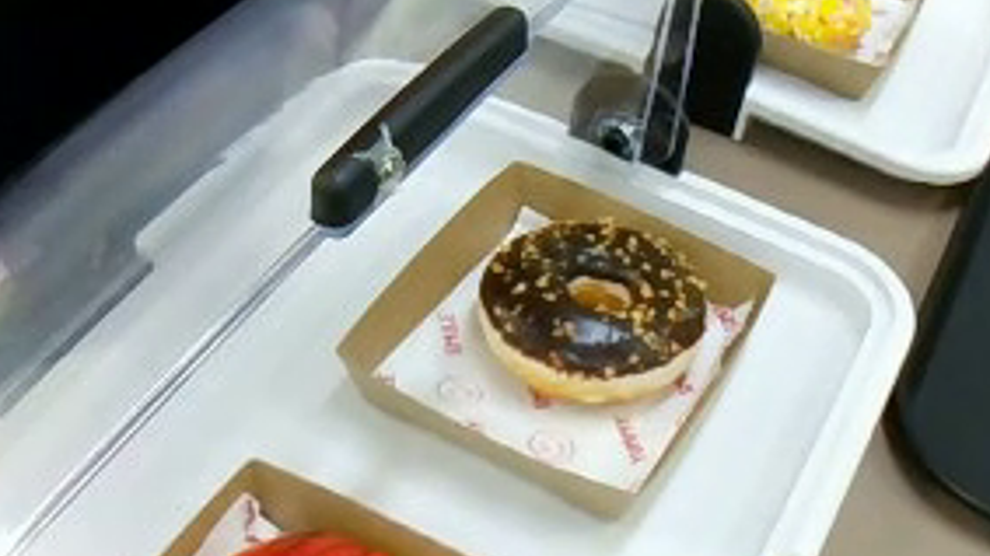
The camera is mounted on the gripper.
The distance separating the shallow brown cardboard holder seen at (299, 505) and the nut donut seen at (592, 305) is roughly 15 centimeters.
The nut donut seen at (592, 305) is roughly 9 centimeters across.
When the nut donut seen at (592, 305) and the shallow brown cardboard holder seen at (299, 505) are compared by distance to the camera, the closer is the shallow brown cardboard holder.
